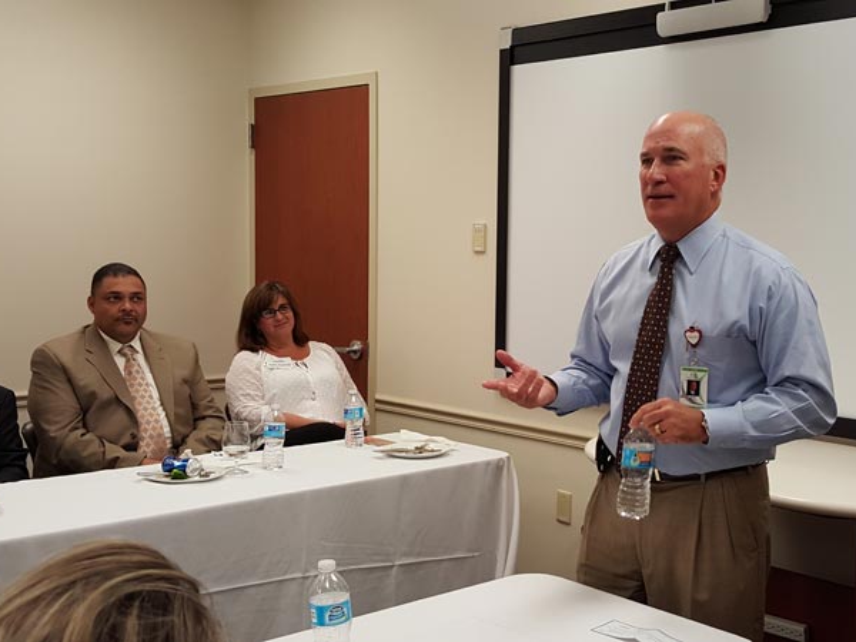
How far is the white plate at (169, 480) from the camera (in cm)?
273.2
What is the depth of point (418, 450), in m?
3.23
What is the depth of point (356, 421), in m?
3.34
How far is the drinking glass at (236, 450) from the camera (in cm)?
304.5
